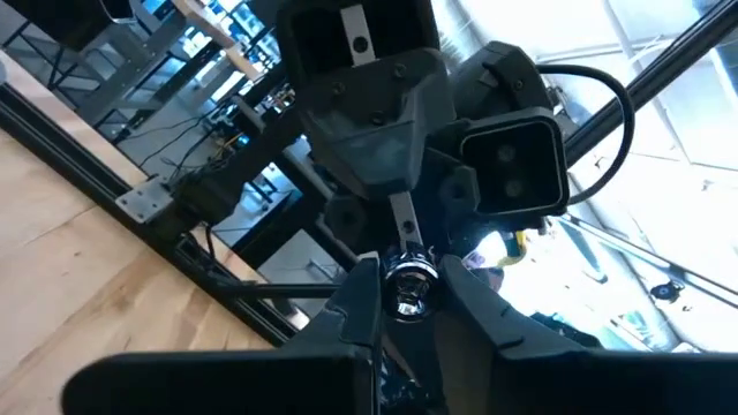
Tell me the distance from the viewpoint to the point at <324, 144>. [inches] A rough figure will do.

The camera is 5 inches from the point at <324, 144>.

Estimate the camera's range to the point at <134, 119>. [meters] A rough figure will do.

Roughly 2.25 meters.

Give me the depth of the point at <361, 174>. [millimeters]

Close to 105 millimeters.

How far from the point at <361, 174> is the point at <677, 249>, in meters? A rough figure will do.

The distance is about 4.56 meters.

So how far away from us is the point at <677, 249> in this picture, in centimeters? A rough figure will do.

Its depth is about 356 centimeters.

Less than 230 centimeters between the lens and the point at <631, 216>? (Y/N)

N

